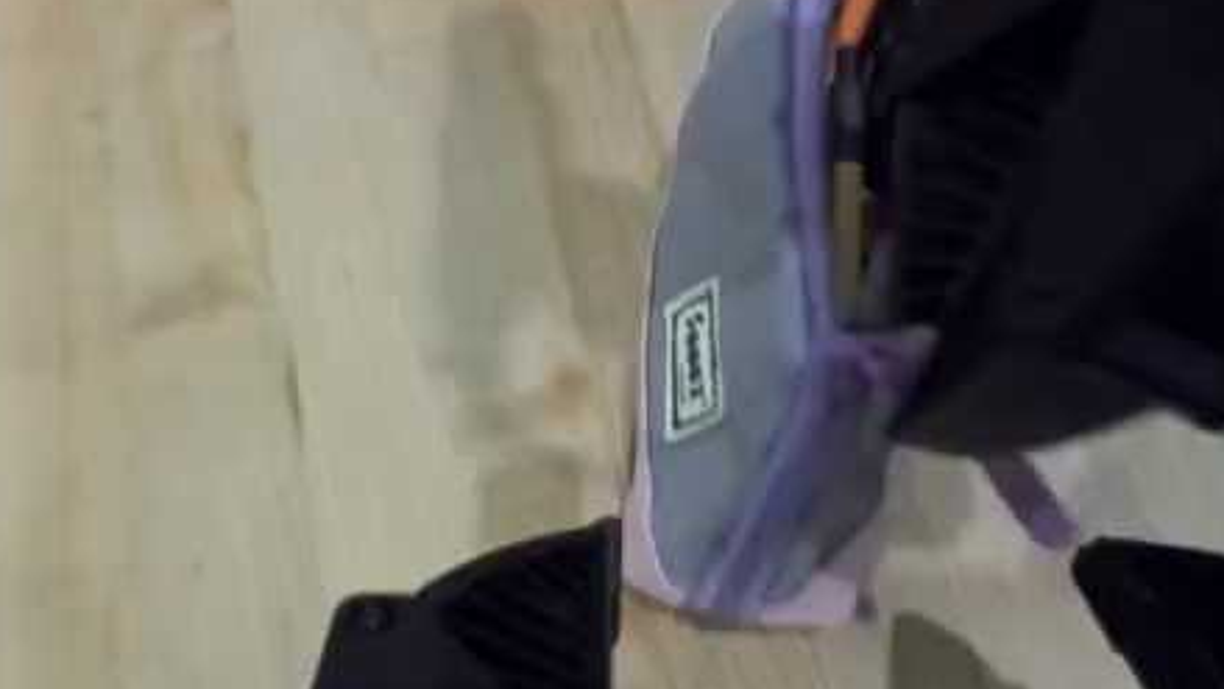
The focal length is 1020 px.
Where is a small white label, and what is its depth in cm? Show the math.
Location: (692, 313)
Endpoints: (694, 288), (694, 433)
Size in the image = 433 − 288 = 145 px
Physical size ≈ 3.8 cm
Depth = focal length × physical size ÷ size in the image = 1020 × 3.8 ÷ 145 = 26.7 cm
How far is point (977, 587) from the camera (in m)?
0.31
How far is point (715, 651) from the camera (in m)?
0.30
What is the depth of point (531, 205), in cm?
34.8
